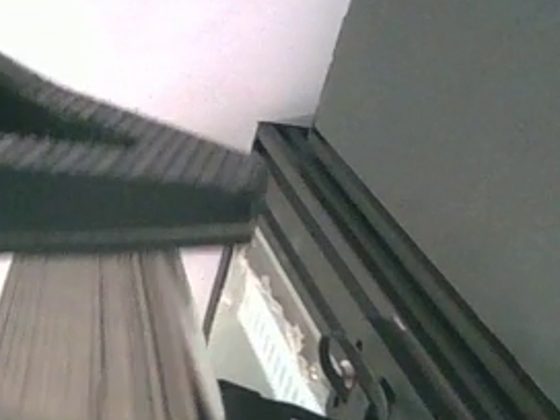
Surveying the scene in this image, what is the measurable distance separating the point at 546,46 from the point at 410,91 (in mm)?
95

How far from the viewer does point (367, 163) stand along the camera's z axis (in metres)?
0.450

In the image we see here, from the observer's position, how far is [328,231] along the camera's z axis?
47.9cm

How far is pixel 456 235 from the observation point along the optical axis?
0.372m

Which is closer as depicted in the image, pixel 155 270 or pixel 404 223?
pixel 155 270

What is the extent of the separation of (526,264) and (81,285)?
0.919 feet

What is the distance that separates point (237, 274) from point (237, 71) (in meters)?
0.149

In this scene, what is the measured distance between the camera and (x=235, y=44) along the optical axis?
0.552 m

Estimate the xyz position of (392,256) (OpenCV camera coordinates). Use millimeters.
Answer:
(56, 24, 418)

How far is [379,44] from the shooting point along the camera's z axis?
17.75 inches

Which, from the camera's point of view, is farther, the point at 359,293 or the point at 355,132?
the point at 355,132

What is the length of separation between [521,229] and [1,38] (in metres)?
0.335

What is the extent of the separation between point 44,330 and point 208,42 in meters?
0.493

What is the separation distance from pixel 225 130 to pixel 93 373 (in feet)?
1.723

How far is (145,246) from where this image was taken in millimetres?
81

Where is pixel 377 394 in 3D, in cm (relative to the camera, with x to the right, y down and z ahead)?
(4.7, 8.9, 38.8)

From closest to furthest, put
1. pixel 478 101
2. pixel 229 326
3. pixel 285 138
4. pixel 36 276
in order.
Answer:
pixel 36 276 → pixel 478 101 → pixel 285 138 → pixel 229 326

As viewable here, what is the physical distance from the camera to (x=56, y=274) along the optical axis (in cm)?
7.7

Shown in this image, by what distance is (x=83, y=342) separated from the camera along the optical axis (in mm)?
67

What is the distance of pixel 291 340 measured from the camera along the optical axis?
1.675 ft

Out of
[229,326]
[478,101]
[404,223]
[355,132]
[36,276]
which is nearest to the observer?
[36,276]

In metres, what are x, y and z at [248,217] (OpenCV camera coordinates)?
(-0.003, 0.001, 0.085)

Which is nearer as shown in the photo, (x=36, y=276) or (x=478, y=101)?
(x=36, y=276)
